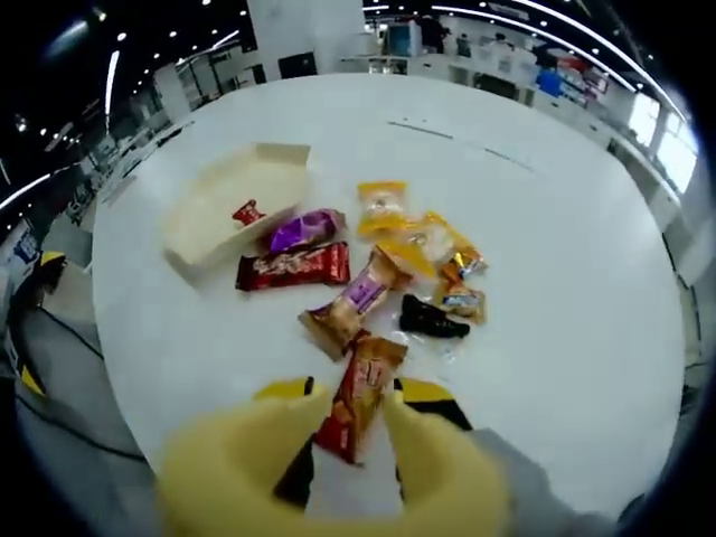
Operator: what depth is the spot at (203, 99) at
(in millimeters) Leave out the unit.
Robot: 3949
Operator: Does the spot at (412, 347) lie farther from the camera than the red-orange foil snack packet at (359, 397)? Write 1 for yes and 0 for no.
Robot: 1
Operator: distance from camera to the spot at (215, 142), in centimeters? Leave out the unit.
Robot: 43.6
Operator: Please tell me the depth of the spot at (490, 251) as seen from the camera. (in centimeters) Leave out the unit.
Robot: 18.5
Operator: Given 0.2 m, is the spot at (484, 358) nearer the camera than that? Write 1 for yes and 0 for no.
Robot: 1
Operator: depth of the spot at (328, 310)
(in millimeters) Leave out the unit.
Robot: 153
